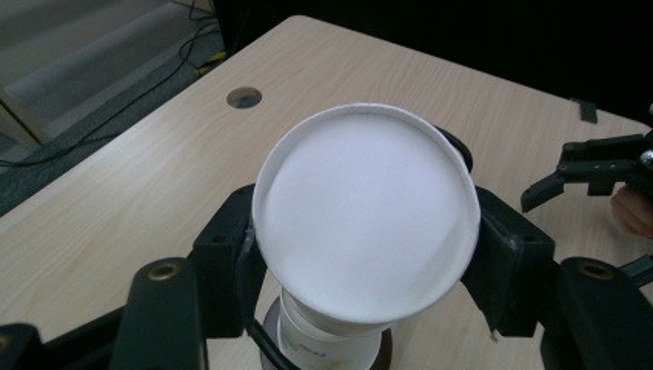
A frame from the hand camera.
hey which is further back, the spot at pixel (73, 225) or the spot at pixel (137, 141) the spot at pixel (137, 141)
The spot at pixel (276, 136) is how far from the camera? 16.8 inches
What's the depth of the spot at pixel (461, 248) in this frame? 3.1 inches
